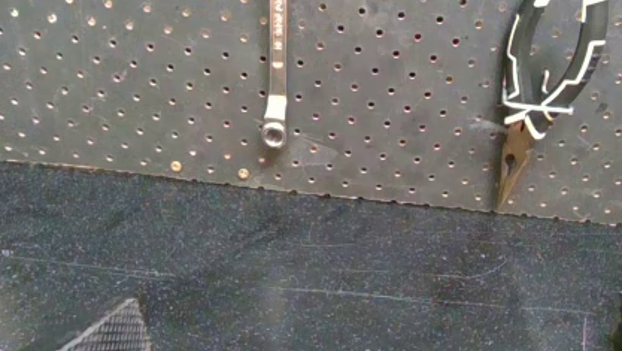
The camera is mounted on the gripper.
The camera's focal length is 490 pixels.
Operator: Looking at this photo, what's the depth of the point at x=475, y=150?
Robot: ~35.0 centimeters
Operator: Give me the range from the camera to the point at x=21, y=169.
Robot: ~40.0 centimeters
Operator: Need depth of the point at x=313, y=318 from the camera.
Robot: ~28.7 centimeters
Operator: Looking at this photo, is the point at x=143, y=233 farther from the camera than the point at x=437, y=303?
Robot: Yep
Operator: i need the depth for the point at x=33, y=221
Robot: ~35.1 centimeters
